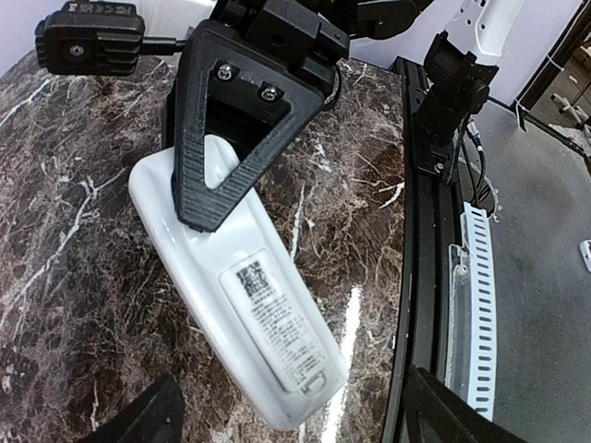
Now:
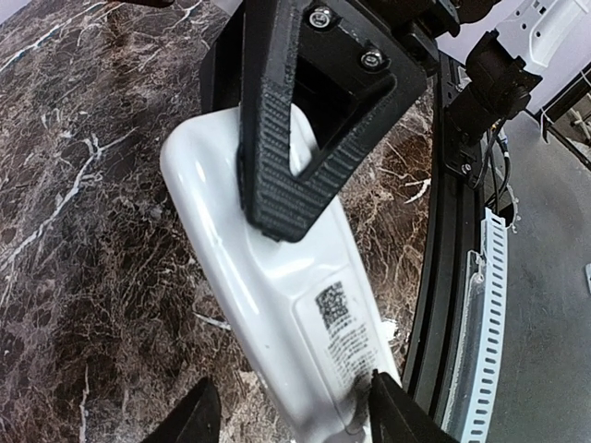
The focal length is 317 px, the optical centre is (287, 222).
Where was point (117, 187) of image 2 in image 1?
[113, 221]
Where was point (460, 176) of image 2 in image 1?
[434, 176]
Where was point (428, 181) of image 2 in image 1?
[402, 184]
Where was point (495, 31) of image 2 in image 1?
[444, 32]
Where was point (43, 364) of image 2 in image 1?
[56, 382]
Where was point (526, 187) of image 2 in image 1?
[507, 177]
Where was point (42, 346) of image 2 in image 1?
[55, 366]
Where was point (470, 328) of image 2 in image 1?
[459, 318]
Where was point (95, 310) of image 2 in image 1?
[100, 330]
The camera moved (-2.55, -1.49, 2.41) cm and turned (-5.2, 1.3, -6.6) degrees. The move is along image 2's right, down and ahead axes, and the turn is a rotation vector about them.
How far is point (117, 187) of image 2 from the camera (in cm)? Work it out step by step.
Same point in image 1: (113, 221)
Lens distortion: too large to triangulate
Estimated depth ≈ 24.9 cm
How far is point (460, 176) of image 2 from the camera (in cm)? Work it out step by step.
Same point in image 1: (434, 176)
Lens distortion: too large to triangulate
Estimated depth ≈ 35.0 cm
